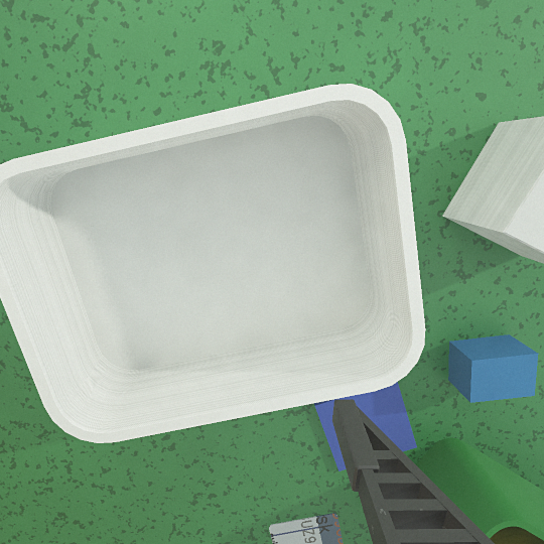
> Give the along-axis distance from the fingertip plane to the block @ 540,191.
Ignoring sideways offset, the block @ 540,191 is ahead of the fingertips along the approach axis by 10.0 cm.
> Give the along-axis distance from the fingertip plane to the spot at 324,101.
Ignoring sideways offset, the spot at 324,101 is ahead of the fingertips along the approach axis by 9.6 cm.
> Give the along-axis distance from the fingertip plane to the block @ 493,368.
Ignoring sideways offset, the block @ 493,368 is ahead of the fingertips along the approach axis by 11.8 cm.
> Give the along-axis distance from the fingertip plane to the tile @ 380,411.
Ignoring sideways offset, the tile @ 380,411 is ahead of the fingertips along the approach axis by 13.5 cm.
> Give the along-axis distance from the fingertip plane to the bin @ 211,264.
Ignoring sideways offset, the bin @ 211,264 is ahead of the fingertips along the approach axis by 14.9 cm.
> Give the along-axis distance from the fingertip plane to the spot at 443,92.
Ignoring sideways offset, the spot at 443,92 is ahead of the fingertips along the approach axis by 16.6 cm.
